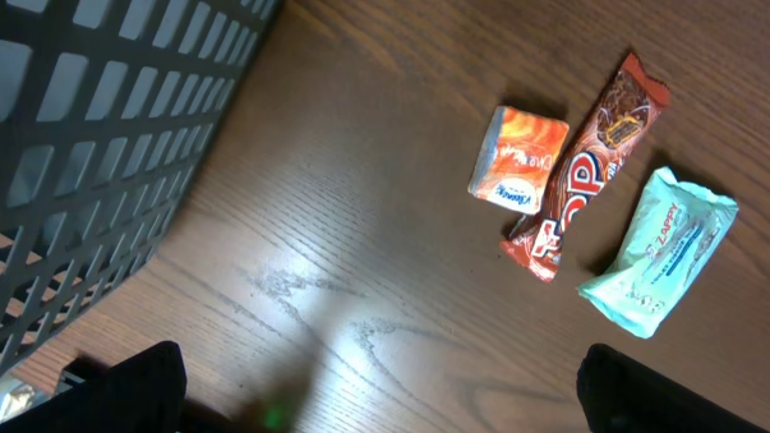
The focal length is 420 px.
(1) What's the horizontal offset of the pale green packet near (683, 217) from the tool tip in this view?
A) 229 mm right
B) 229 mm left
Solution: A) 229 mm right
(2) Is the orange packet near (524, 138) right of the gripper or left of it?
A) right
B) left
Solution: A) right
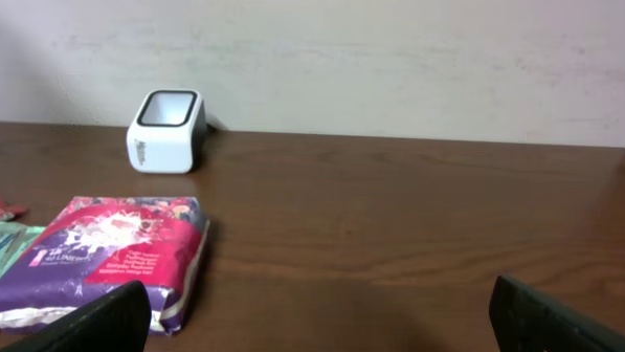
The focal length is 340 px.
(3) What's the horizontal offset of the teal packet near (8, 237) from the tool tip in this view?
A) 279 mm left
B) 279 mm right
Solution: A) 279 mm left
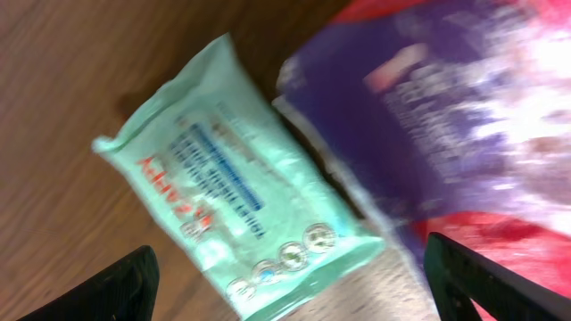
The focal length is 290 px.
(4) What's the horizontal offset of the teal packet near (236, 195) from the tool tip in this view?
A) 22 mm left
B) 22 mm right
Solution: A) 22 mm left
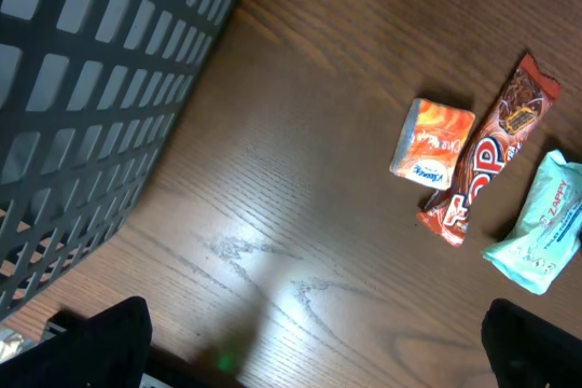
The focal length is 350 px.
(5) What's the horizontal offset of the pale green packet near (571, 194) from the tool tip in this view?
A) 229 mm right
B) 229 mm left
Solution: A) 229 mm right
